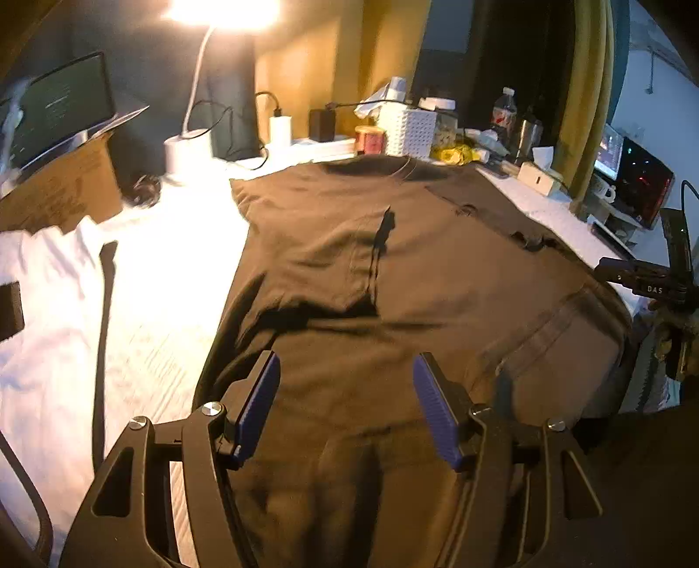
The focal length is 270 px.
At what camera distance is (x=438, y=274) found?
0.803 ft

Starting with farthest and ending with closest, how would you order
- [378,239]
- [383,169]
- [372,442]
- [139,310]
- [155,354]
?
[383,169]
[378,239]
[139,310]
[155,354]
[372,442]

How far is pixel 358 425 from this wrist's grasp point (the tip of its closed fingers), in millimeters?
48

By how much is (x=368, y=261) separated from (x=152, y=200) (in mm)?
332

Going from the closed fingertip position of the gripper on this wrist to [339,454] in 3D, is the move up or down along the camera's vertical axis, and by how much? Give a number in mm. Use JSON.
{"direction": "down", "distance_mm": 58}

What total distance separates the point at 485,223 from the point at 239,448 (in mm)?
376

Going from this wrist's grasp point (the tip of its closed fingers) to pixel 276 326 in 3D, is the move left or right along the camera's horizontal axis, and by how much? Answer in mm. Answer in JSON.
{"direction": "left", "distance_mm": 50}

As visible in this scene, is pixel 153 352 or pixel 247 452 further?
pixel 153 352

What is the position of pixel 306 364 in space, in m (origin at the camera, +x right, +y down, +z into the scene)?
(-0.026, 0.050, 0.171)

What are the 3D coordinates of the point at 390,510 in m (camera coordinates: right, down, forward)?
(0.024, 0.120, 0.107)

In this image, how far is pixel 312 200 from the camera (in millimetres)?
320

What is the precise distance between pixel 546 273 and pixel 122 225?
55.8 centimetres

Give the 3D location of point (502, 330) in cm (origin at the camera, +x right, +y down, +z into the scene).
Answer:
(13.5, 3.5, 20.2)

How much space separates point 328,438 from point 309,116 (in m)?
0.530

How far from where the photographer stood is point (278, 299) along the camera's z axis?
194 mm

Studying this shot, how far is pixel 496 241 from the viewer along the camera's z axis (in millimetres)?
301

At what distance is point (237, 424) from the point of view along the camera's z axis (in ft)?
0.223

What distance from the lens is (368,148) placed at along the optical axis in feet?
1.538

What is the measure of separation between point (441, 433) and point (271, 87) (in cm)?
53.7

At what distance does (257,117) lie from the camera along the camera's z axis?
411 mm

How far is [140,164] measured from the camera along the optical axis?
0.342 m

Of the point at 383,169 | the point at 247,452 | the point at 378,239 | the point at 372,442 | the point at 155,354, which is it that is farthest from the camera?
the point at 383,169

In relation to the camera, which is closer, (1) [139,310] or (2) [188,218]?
(1) [139,310]

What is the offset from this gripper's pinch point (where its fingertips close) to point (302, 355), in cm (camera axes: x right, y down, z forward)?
(-3.0, 1.0, 4.5)

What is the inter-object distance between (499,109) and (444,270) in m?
0.655

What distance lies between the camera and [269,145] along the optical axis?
44.0cm

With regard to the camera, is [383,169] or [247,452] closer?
[247,452]
